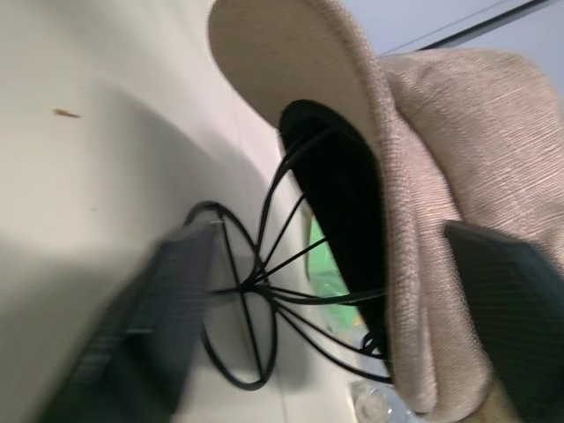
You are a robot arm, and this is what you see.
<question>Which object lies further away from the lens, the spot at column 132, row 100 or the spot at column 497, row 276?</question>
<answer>the spot at column 132, row 100</answer>
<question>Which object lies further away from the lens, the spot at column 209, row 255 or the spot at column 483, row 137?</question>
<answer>the spot at column 483, row 137</answer>
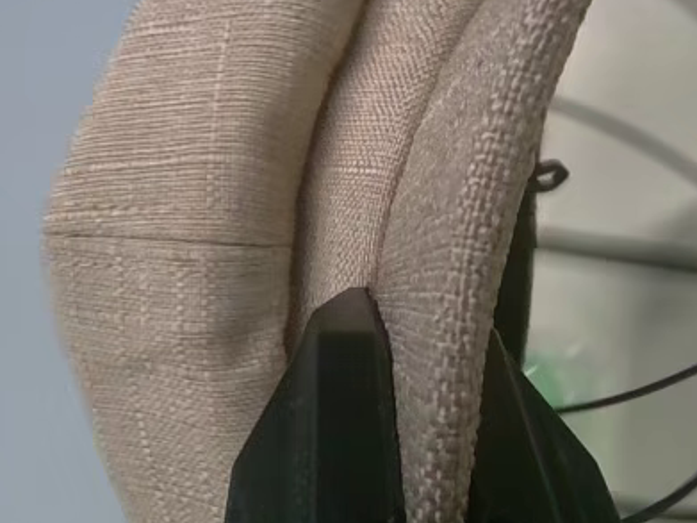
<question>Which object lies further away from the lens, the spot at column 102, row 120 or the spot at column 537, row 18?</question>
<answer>the spot at column 102, row 120</answer>
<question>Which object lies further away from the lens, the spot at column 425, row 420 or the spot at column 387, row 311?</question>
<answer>the spot at column 387, row 311</answer>
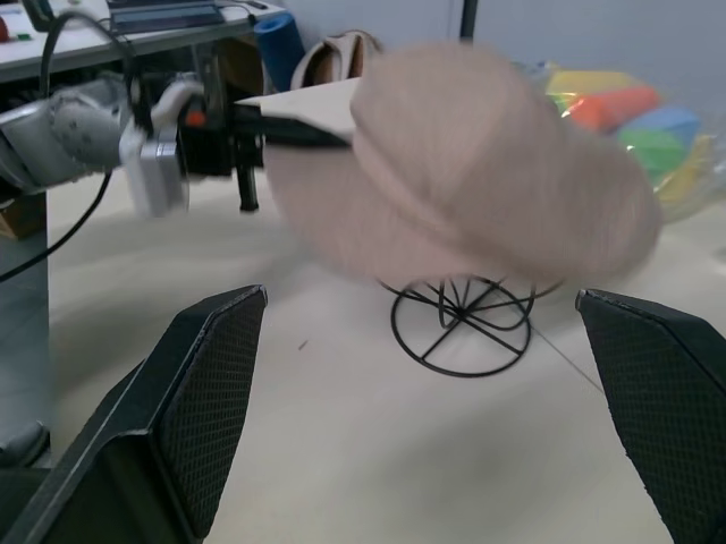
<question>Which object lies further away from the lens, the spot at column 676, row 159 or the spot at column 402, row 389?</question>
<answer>the spot at column 676, row 159</answer>
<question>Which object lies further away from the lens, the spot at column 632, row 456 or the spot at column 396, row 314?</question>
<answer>the spot at column 396, row 314</answer>
